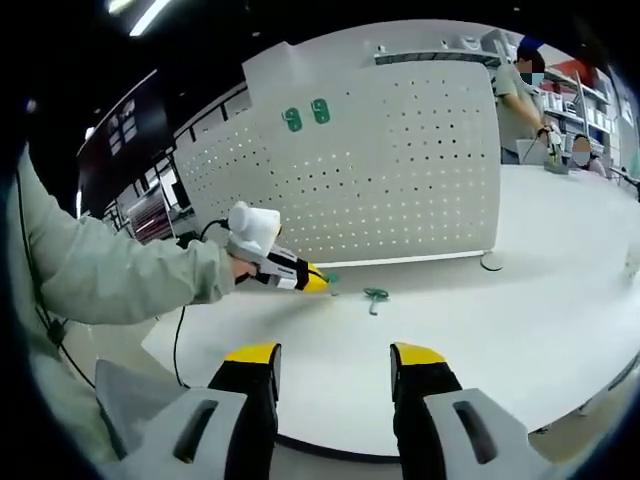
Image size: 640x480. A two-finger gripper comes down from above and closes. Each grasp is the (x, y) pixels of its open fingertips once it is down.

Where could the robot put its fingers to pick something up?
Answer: [[361, 293], [386, 303]]

